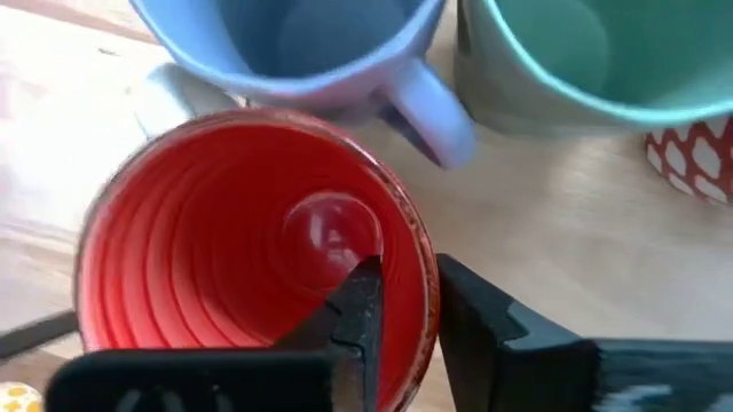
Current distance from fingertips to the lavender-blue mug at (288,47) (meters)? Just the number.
0.137

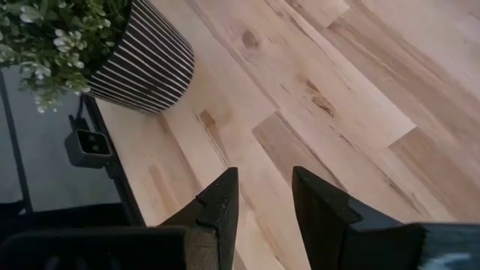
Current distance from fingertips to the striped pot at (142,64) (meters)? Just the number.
0.213

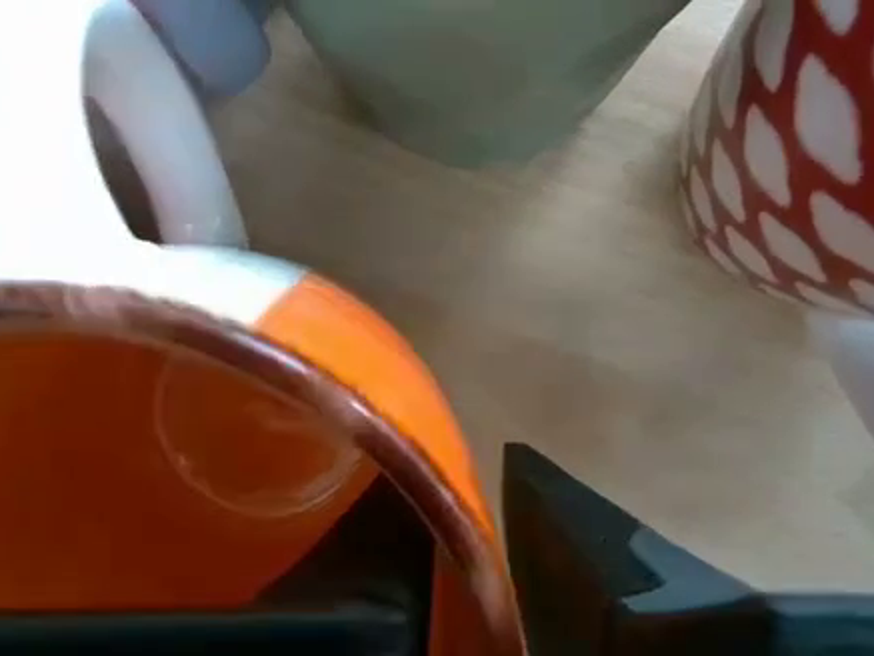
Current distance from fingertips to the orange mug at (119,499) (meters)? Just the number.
0.068

